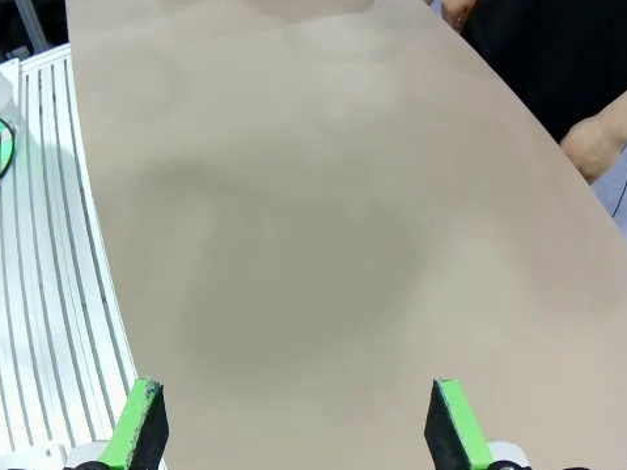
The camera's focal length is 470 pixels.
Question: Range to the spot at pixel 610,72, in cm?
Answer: 59.3 cm

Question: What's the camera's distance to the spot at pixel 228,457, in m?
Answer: 0.373 m

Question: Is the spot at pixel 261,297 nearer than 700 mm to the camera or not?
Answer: yes

